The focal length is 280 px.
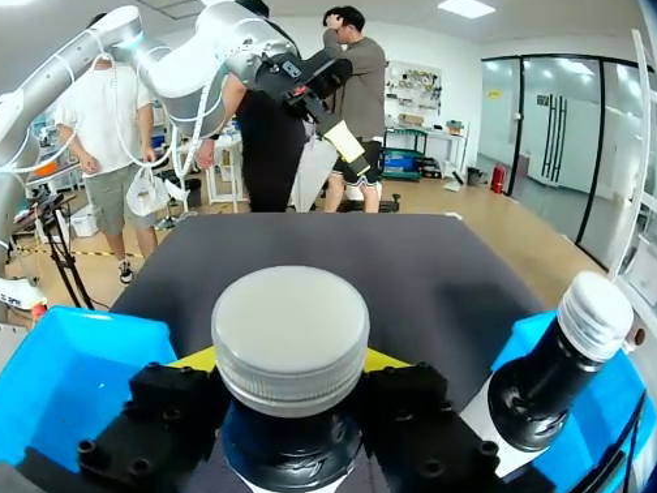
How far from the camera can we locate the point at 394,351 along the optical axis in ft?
0.970

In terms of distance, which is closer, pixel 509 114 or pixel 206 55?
pixel 206 55

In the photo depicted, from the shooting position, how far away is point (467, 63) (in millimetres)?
3470

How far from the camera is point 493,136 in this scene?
12.312 feet

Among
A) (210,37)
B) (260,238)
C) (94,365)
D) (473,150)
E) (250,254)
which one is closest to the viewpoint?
(94,365)

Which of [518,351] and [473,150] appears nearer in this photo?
[518,351]

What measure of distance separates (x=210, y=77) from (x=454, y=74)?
15.715 feet

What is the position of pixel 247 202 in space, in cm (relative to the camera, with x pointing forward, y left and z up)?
(275.7, 84.0, 45.7)

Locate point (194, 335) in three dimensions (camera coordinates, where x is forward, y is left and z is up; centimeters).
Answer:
(28.4, 15.4, -10.6)

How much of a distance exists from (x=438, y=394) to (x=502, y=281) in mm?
447

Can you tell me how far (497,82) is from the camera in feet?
10.855

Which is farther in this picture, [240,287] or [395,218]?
[395,218]

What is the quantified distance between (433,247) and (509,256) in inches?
81.69

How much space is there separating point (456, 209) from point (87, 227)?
387.0cm

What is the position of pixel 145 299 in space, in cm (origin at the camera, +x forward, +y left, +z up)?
(32.5, 25.8, -7.6)

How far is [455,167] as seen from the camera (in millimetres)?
4136

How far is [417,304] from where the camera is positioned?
14.51 inches

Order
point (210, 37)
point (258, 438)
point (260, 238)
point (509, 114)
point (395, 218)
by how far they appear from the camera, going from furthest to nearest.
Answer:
1. point (509, 114)
2. point (395, 218)
3. point (260, 238)
4. point (210, 37)
5. point (258, 438)

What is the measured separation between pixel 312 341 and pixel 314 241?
446 millimetres

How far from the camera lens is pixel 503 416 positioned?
0.095 m

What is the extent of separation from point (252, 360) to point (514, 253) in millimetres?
2647

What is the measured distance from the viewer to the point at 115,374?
20.2cm

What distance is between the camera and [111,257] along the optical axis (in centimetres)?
166.8
